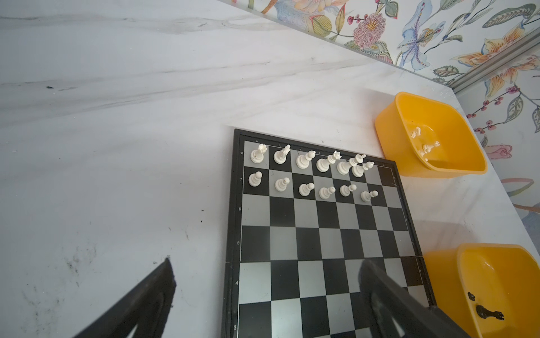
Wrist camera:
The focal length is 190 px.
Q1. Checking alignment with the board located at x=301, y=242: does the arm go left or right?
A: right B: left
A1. A

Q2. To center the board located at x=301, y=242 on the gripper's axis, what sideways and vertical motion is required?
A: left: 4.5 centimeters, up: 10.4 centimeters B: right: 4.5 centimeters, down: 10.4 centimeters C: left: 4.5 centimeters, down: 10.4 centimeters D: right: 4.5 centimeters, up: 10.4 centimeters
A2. B

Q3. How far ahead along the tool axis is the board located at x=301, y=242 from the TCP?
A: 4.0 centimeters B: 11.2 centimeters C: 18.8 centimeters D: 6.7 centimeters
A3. B

